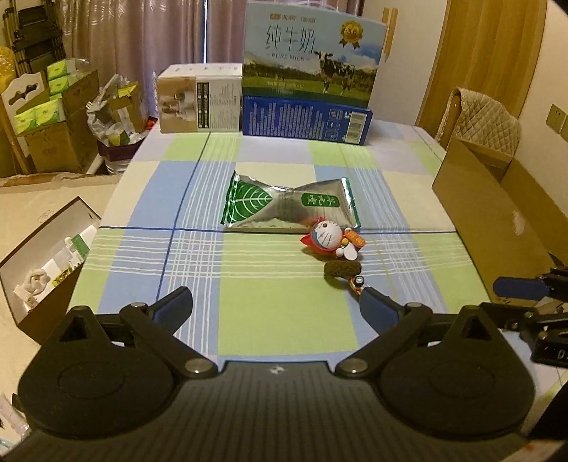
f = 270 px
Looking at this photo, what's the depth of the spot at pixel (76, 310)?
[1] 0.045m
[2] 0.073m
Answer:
[2]
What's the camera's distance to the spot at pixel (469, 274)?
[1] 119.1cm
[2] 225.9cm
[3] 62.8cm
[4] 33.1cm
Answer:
[4]
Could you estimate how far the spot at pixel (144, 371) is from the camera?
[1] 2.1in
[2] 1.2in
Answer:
[1]
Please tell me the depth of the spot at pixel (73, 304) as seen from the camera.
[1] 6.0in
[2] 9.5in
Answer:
[2]
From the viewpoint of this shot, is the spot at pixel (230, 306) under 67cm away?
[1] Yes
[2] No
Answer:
[1]
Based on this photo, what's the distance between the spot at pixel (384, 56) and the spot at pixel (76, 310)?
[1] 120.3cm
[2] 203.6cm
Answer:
[1]
